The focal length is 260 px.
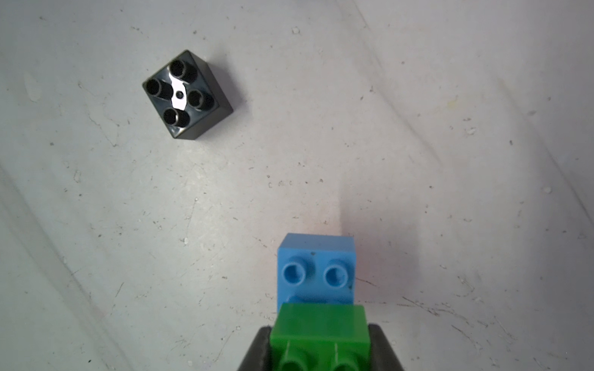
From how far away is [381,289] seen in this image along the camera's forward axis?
0.156m

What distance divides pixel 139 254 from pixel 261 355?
0.456 ft

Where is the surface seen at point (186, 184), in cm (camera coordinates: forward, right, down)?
(16.8, -6.9, 0.0)

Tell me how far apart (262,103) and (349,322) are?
120 millimetres

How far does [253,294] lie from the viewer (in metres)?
0.170

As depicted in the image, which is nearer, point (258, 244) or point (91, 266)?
point (258, 244)

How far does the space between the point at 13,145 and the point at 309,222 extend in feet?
0.656

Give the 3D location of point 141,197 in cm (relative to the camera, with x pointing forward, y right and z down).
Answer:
(17.4, -10.0, 0.8)

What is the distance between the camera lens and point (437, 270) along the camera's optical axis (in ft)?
0.491

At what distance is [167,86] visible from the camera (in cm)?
14.3

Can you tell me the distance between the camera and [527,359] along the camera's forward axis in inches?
5.79

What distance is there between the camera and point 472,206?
14.2cm

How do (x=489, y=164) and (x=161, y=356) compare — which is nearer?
(x=489, y=164)

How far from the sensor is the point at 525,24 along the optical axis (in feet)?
0.422

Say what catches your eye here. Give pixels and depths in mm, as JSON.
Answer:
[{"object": "green brick", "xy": [321, 351], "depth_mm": 73}]

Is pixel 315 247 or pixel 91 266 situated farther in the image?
pixel 91 266

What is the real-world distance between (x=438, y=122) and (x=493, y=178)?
0.044m

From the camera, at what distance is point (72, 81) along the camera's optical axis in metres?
0.172
